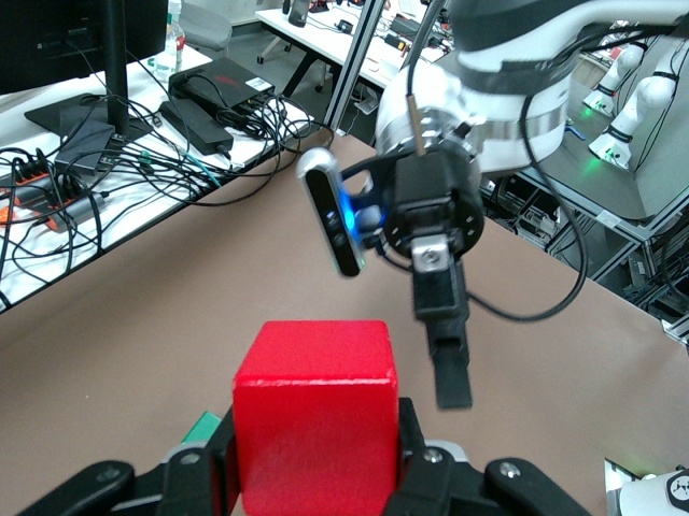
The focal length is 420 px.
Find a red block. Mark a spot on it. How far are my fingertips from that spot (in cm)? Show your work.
Where the fingertips would meet: at (321, 420), depth ≈ 16.4 cm
Red block: at (314, 391), depth ≈ 12.2 cm
Ahead = object depth − fingertip depth = 12.2 − 16.4 = -4.2 cm
Right of the fingertips ≈ 0.1 cm
Down from the fingertips ≈ -2.4 cm
Total distance = √(ahead² + right² + down²) = √((-4.2)² + 0.1² + (-2.4)²) = 4.8 cm
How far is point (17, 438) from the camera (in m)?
0.477
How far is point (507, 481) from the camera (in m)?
0.102
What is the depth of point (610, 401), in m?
0.887
